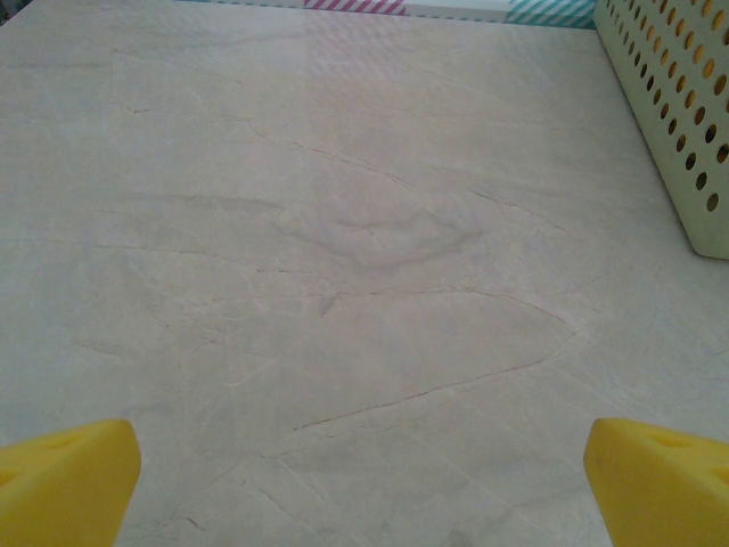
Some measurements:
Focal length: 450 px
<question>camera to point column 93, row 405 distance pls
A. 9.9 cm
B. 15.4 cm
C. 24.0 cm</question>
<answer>B.</answer>
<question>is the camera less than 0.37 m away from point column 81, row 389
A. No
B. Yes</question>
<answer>B.</answer>
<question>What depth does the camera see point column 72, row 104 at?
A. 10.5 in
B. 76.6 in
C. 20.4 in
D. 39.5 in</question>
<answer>A.</answer>
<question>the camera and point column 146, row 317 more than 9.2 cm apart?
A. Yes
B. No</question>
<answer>A.</answer>
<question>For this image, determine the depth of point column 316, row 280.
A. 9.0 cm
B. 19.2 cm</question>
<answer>B.</answer>
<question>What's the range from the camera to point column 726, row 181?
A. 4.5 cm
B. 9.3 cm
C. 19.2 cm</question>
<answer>C.</answer>
